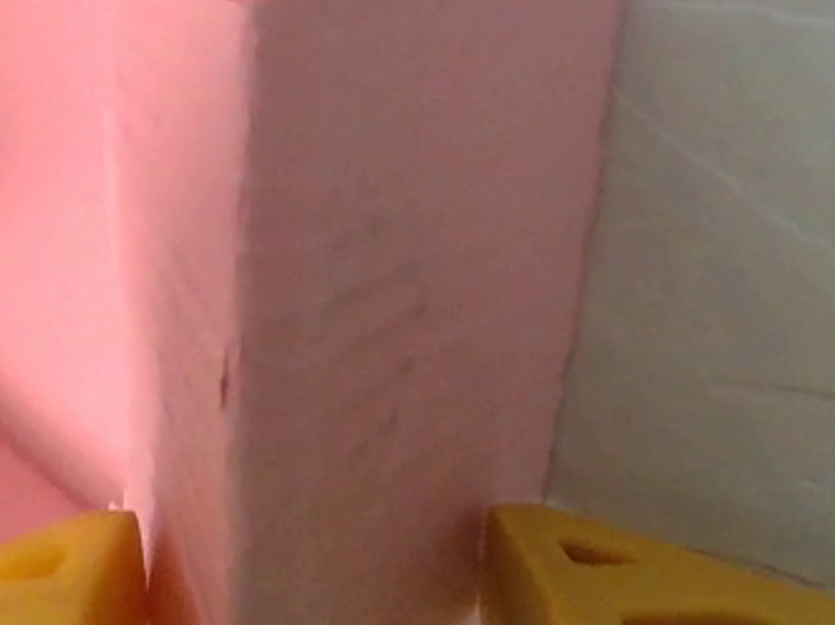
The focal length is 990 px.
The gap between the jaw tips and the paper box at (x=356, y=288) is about 3.5 cm.
